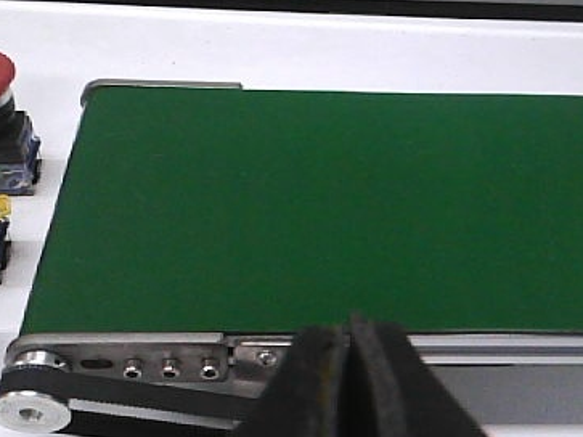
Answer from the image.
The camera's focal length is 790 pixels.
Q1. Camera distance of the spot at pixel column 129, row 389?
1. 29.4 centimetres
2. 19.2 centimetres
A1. 1

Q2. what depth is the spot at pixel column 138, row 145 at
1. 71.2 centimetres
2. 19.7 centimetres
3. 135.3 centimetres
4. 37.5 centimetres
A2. 4

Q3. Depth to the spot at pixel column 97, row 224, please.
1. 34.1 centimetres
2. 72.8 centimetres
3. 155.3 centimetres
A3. 1

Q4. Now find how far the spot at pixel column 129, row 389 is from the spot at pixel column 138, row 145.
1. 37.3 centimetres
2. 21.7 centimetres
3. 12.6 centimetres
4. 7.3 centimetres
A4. 3

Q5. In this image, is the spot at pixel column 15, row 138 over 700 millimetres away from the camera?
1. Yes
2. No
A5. 2

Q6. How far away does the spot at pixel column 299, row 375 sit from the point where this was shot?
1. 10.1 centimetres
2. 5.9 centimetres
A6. 1

